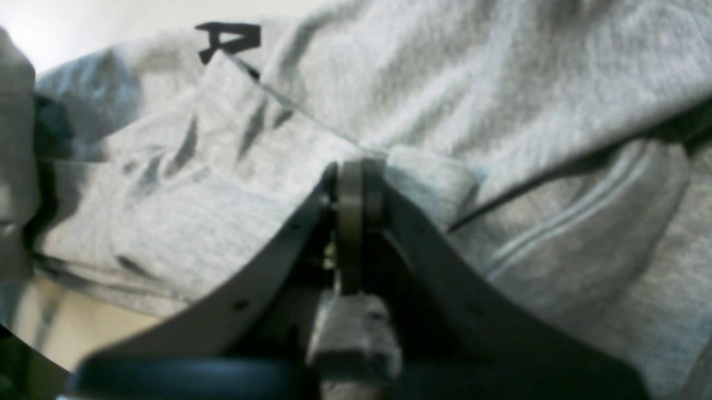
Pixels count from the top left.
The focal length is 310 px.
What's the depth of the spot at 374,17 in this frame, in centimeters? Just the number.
13.6
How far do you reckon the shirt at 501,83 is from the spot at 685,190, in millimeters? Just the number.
72
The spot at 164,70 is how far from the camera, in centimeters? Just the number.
17.6
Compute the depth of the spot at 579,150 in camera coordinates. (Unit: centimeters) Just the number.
10.5
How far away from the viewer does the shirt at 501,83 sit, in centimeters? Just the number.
11.4
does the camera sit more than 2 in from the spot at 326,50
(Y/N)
Y
